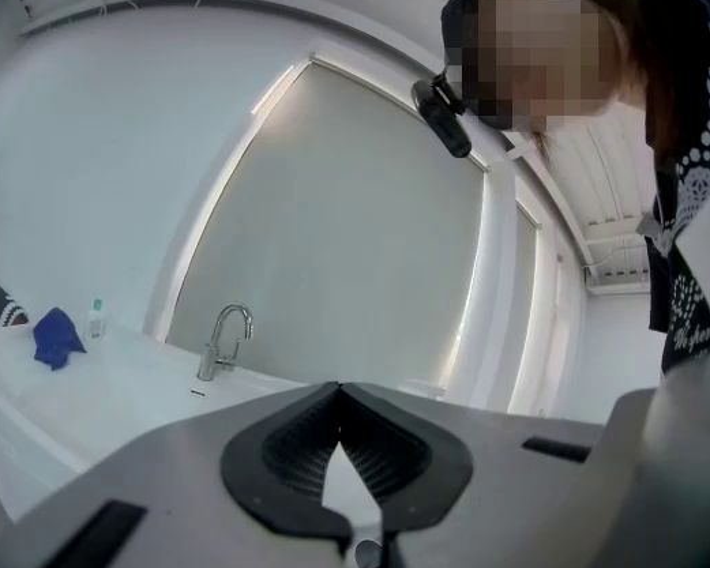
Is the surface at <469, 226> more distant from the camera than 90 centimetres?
Yes.
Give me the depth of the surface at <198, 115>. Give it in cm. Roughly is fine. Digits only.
55
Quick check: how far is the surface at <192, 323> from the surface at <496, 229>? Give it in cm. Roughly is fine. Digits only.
191
